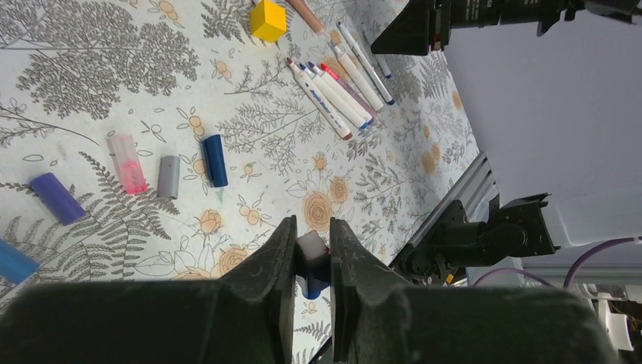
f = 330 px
<question>In terms of depth, which comes first from the camera: the thin white pen at (x=344, y=30) or the blue cap at (x=48, y=187)?</question>
<answer>the blue cap</answer>
<question>Quick question, how long is the blue cap at (x=48, y=187)?</question>
<answer>roughly 3.0 cm</answer>
<question>how far apart the thin white pen at (x=344, y=30) and the yellow cube at (x=268, y=26)</question>
<answer>roughly 14.8 cm</answer>
<question>How far from the camera would you say the yellow cube is?</question>
<answer>roughly 30.6 cm</answer>
